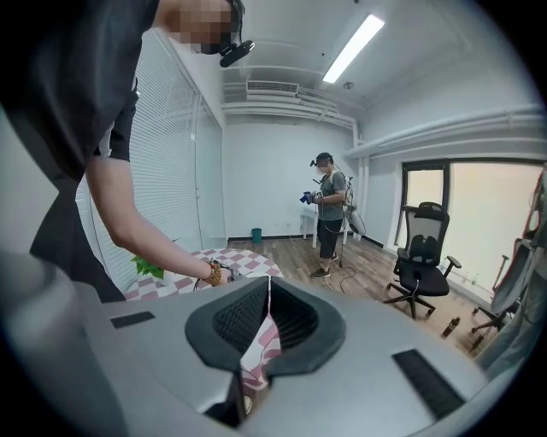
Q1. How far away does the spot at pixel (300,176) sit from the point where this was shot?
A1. approx. 2.73 metres

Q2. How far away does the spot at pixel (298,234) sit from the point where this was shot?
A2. approx. 2.98 metres

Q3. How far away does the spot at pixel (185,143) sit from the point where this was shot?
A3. approx. 1.02 metres

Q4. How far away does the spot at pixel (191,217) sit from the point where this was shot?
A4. approx. 1.20 metres

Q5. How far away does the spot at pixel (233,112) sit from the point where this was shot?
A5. approx. 2.07 metres

